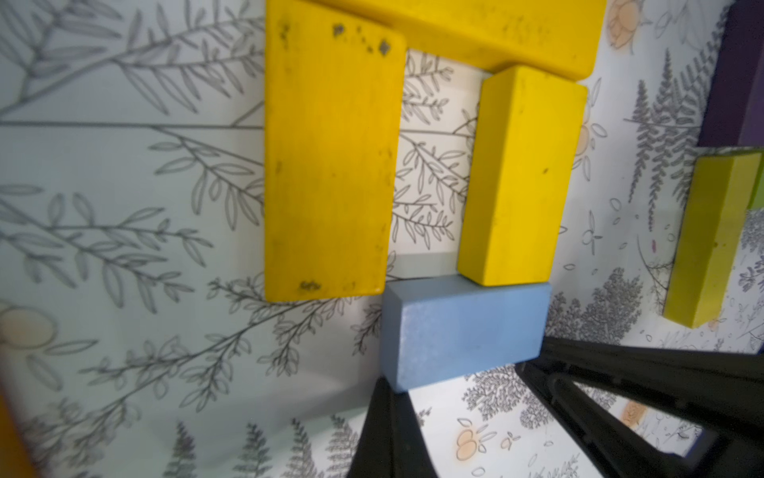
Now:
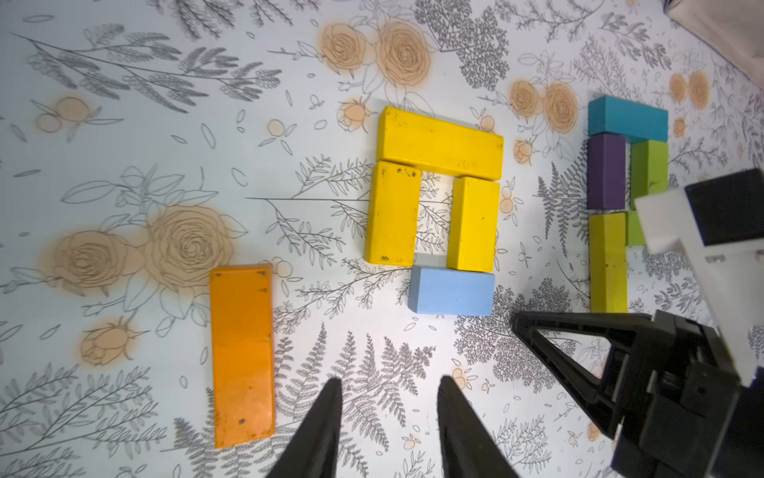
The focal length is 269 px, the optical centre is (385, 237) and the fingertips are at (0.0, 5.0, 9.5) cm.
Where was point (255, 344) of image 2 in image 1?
out of view
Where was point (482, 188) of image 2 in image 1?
[553, 97]
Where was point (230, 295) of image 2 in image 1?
out of view
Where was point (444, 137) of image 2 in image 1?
out of view
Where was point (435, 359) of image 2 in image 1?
[429, 428]
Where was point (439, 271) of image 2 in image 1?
[444, 299]
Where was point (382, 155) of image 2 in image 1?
out of view
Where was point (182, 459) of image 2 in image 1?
out of view
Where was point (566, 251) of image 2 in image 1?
[652, 222]
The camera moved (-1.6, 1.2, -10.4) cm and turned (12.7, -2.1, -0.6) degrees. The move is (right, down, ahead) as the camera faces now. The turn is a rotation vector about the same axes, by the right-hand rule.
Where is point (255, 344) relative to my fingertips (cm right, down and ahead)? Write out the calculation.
Match in image 1: out of view, so can't triangulate
Depth by eye ≈ 14.3 cm
Right of the camera ≈ -6.9 cm
Down from the camera ≈ 5.3 cm
From the fingertips = (right, down, depth) − fingertips = (-6.9, 5.3, 14.3) − (0.0, 5.0, 9.5) = (-6.9, 0.3, 4.8) cm
If I closed now, would that point be between the fingertips? no
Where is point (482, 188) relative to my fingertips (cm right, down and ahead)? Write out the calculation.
Match in image 1: (553, 97)
Lens distortion: small
Without the rotation = (553, 97) rotated by (-12.7, 2.1, 0.6) degrees = (553, 165)
Parallax in x = 553 − 482 = 71 px
Pixels from centre = 553 − 385 = 168 px
Depth = (focal length × move right − pixels from centre × move ahead) ÷ parallax = (269 × (-1.6) − 168 × (-10.4)) ÷ 71 = (-430.4 − (-1747.2)) ÷ 71 = 1316.8 ÷ 71 = 18.5 cm
Right of the camera ≈ 6.7 cm
Down from the camera ≈ -3.2 cm
From the fingertips = (right, down, depth) − fingertips = (6.7, -3.2, 18.5) − (0.0, 5.0, 9.5) = (6.7, -8.2, 9.0) cm
If I closed now, would that point be between the fingertips? no
